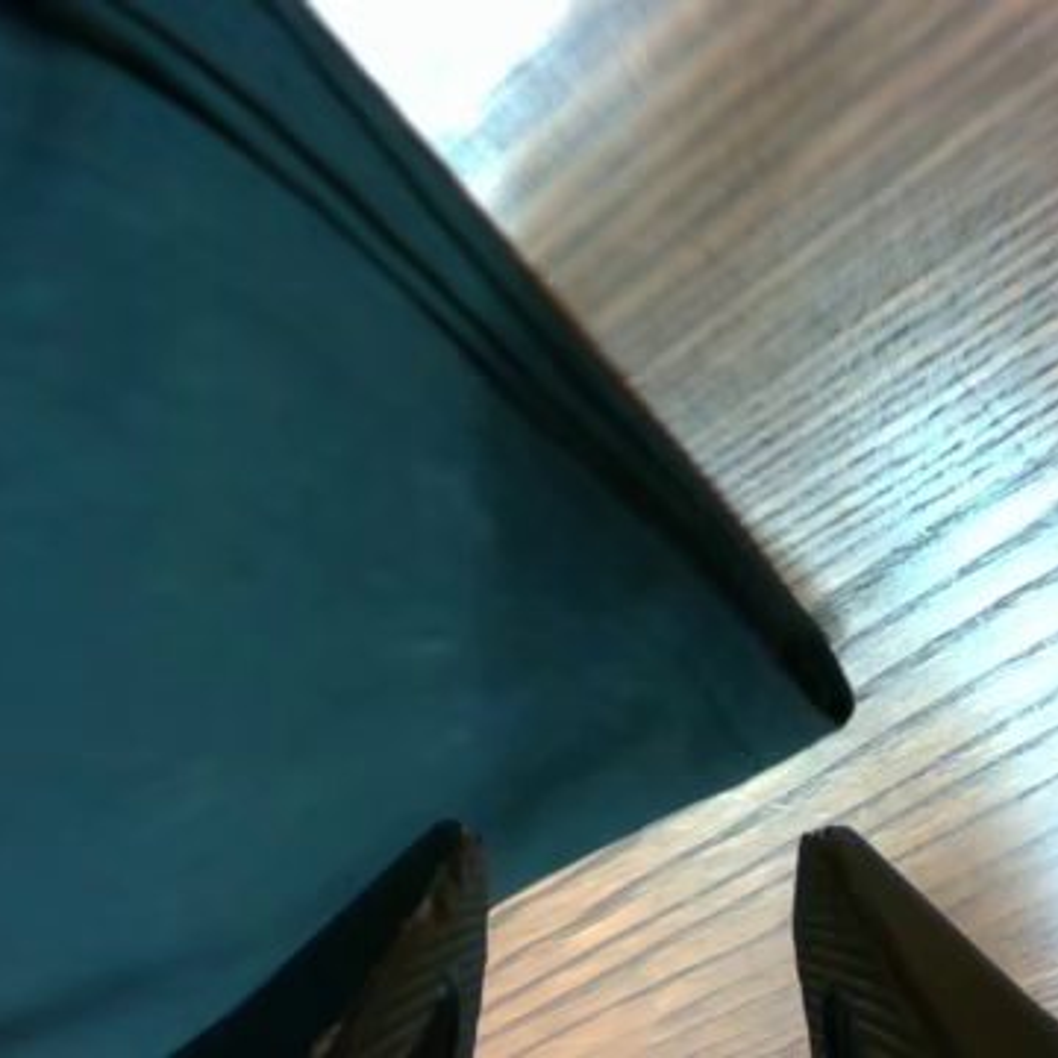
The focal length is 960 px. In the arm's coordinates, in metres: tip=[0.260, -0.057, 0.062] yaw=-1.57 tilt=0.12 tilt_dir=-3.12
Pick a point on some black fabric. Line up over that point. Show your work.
Black fabric: at (230, 571)
Spot straight below the gripper: (638, 512)
Error right in the image ~ -0.070 m
Error up in the image ~ -0.013 m
Image right, in the arm's axes = (cos(yaw), sin(yaw)) = (cos(-1.57), sin(-1.57)) = (0.001, -1.000)
Image up, in the arm's axes = (-sin(yaw), cos(yaw)) = (1.000, 0.001)
Move = error right * image right + error up * image up = -0.070 * (0.001, -1.000) + (-0.013) * (1.000, 0.001) = (-0.013, 0.070) m
Target = tip + move = (0.260, -0.057) + (-0.013, 0.070) = (0.247, 0.013) m
Distance to move = sqrt((-0.013)**2 + 0.070**2) = 0.071 m
Lined up before the move (within 0.02 m)? 0.071 >= 0.02, so no
